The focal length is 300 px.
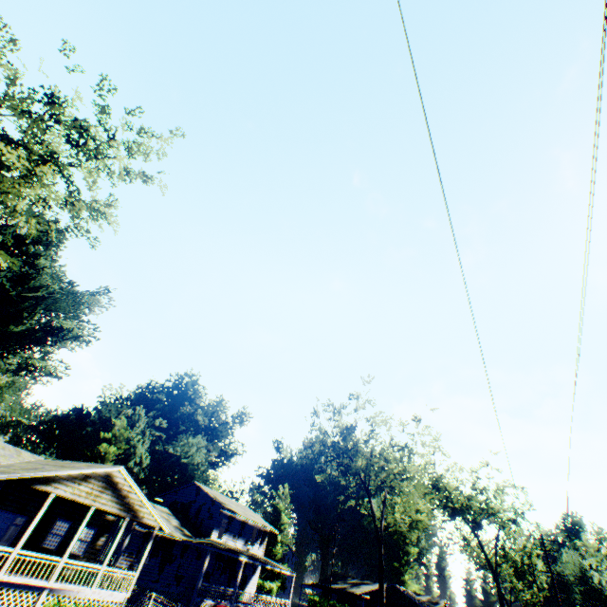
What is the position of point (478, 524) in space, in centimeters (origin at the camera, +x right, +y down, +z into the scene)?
(2813, 3544, 4878)

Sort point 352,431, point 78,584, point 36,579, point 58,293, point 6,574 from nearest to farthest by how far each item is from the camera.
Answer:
1. point 6,574
2. point 36,579
3. point 78,584
4. point 352,431
5. point 58,293

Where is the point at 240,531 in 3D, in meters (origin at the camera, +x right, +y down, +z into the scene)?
(-7.52, 27.20, 36.19)

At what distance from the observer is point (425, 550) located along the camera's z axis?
77.9 metres

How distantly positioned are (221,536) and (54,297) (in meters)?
36.7

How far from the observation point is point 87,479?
1795cm

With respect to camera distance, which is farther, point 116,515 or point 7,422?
point 7,422

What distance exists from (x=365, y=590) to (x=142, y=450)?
154ft

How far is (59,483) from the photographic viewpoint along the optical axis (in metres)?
16.8

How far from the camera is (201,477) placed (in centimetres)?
4900

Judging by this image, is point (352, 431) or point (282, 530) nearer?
point (352, 431)

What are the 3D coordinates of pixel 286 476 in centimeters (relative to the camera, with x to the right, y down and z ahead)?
(-434, 4530, 7944)

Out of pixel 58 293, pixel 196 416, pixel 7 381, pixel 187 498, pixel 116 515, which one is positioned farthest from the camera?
pixel 7 381

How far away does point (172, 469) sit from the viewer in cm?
4903

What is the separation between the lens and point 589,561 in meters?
66.3

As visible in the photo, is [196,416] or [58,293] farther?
[196,416]

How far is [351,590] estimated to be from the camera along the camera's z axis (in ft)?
179

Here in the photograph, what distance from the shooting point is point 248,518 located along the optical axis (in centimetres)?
3609

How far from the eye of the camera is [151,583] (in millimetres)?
26578

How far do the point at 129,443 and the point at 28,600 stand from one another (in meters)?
31.4

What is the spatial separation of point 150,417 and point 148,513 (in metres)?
32.6

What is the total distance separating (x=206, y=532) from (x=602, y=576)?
8276 cm

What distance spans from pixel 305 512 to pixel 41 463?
237 feet
